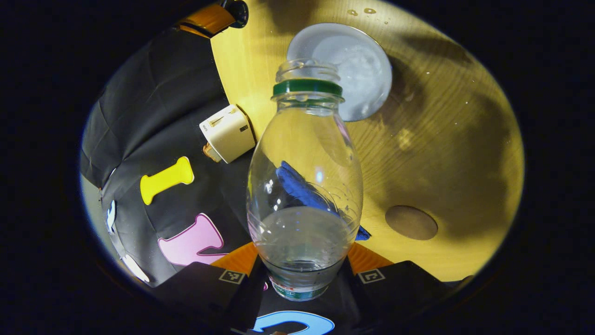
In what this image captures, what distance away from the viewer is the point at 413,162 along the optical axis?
4.59 inches

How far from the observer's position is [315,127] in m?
0.07

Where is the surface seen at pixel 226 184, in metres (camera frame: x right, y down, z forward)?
(-0.254, 0.059, 0.487)

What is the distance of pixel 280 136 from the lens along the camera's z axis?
2.64 inches

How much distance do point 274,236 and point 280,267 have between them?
28 millimetres

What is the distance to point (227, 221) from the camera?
1.331 feet

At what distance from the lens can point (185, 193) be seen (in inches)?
17.14

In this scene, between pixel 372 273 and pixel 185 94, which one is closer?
pixel 372 273

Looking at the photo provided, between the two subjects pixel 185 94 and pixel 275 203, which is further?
pixel 185 94

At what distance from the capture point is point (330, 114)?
69 mm

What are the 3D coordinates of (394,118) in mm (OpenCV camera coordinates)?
(89, -53, 108)

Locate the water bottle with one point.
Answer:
(304, 186)

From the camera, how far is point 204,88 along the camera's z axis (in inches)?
17.80

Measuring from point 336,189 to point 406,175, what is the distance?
0.12 metres

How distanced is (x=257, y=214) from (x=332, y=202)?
39 mm

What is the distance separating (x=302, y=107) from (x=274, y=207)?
0.06 meters

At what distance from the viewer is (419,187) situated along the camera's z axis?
12.2 centimetres

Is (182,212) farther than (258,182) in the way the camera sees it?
Yes
